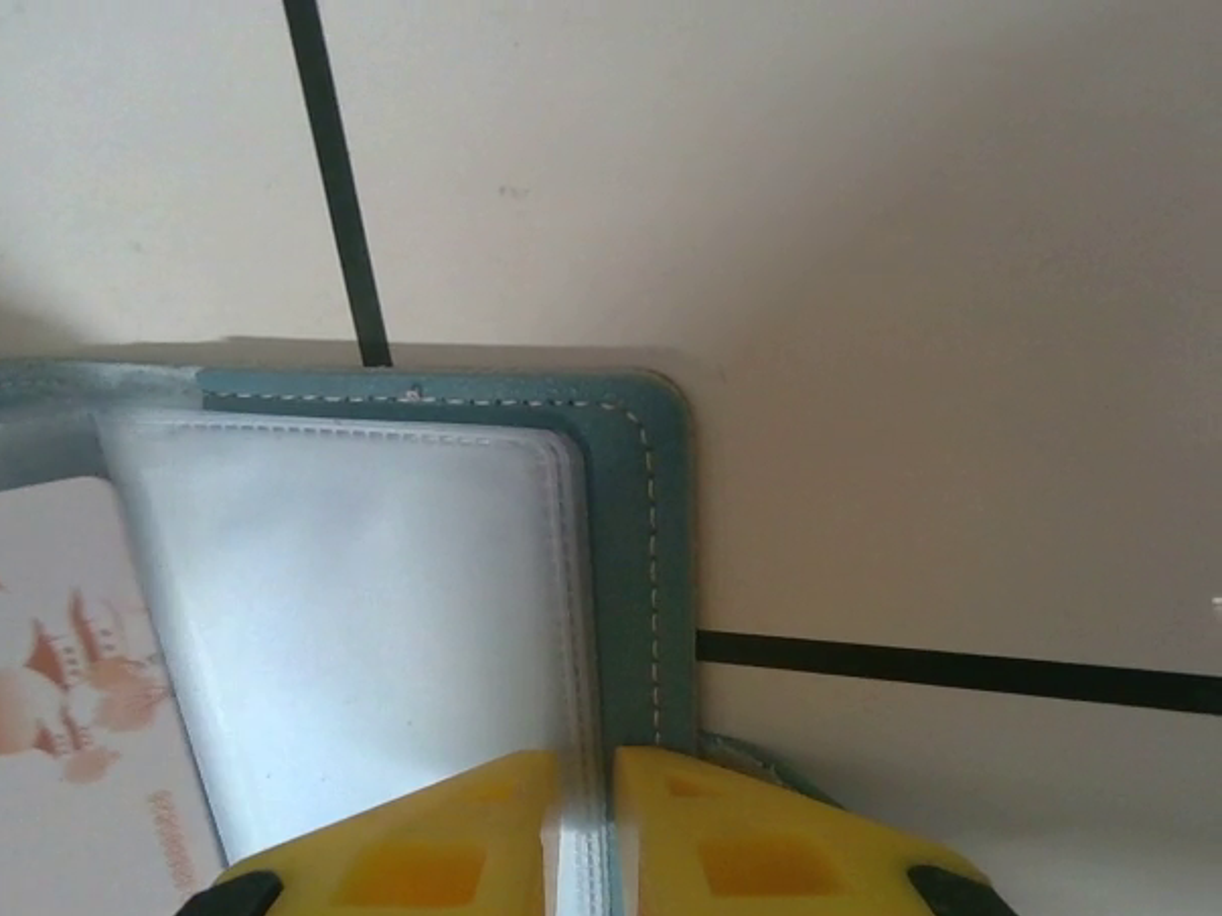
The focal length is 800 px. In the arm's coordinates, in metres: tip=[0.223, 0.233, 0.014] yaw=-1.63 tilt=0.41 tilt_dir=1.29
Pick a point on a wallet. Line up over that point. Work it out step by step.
Wallet: pixel (625, 550)
Going straight down, the gripper lands at: (590, 790)
Offset right in the image ≈ 0.004 m
Offset up in the image ≈ 0.031 m
Image right, in the arm's axes = (cos(yaw), sin(yaw)) = (cos(-1.63), sin(-1.63)) = (-0.059, -0.998)
Image up, in the arm's axes = (-sin(yaw), cos(yaw)) = (0.998, -0.059)
Move = offset right · image right + offset up · image up = 0.004 · (-0.059, -0.998) + 0.031 · (0.998, -0.059) = (0.031, -0.006) m
Target = tip + move = (0.223, 0.233) + (0.031, -0.006) = (0.254, 0.227) m
Distance to move = √(0.031² + (-0.006)²) = 0.032 m
Lined up already (within 0.02 m)? 0.032 ≥ 0.02, so no
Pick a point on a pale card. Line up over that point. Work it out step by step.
Pale card: pixel (47, 692)
Going straight down, the gripper lands at: (590, 790)
Offset right in the image ≈ -0.064 m
Offset up in the image ≈ 0.010 m
Image right, in the arm's axes = (cos(yaw), sin(yaw)) = (cos(-1.63), sin(-1.63)) = (-0.059, -0.998)
Image up, in the arm's axes = (-sin(yaw), cos(yaw)) = (0.998, -0.059)
Move = offset right · image right + offset up · image up = -0.064 · (-0.059, -0.998) + 0.010 · (0.998, -0.059) = (0.014, 0.063) m
Target = tip + move = (0.223, 0.233) + (0.014, 0.063) = (0.237, 0.296) m
Distance to move = √(0.014² + 0.063²) = 0.065 m
Lined up already (within 0.02 m)? 0.065 ≥ 0.02, so no
